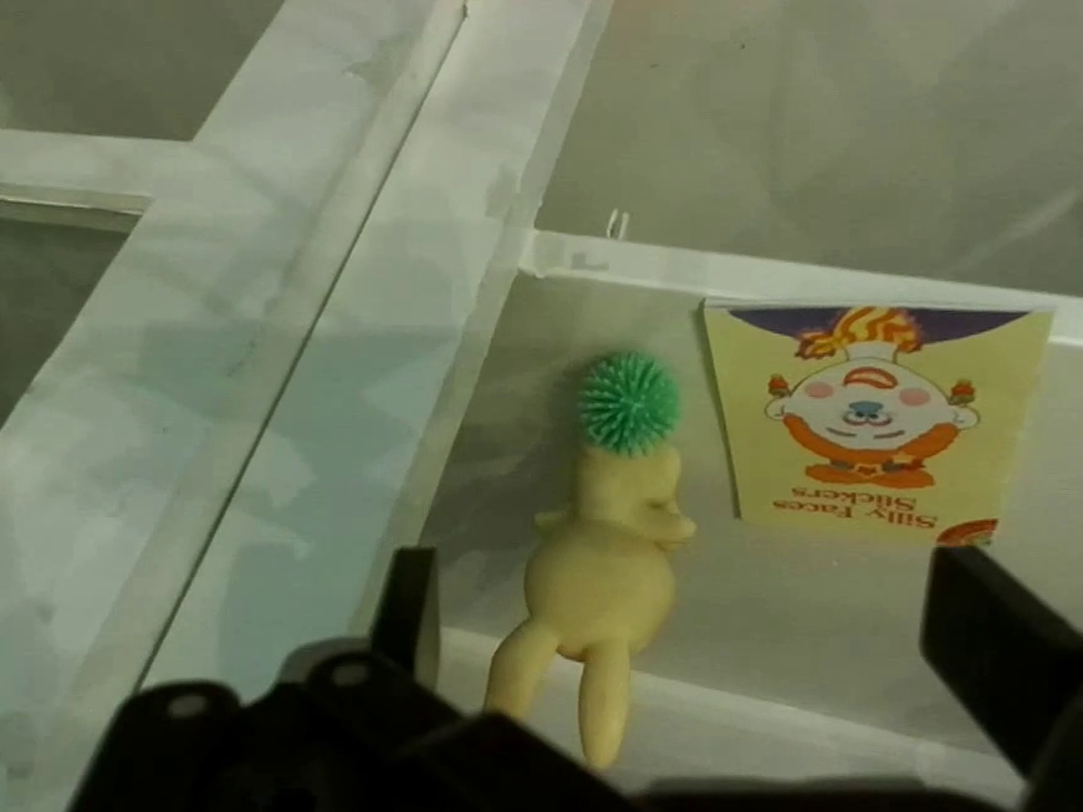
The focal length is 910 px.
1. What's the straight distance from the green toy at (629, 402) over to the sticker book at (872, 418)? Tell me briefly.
roughly 9.0 centimetres
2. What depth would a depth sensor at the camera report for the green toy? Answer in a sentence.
I'd estimate 33.3 centimetres.
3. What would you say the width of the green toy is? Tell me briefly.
Probably around 3.8 centimetres.
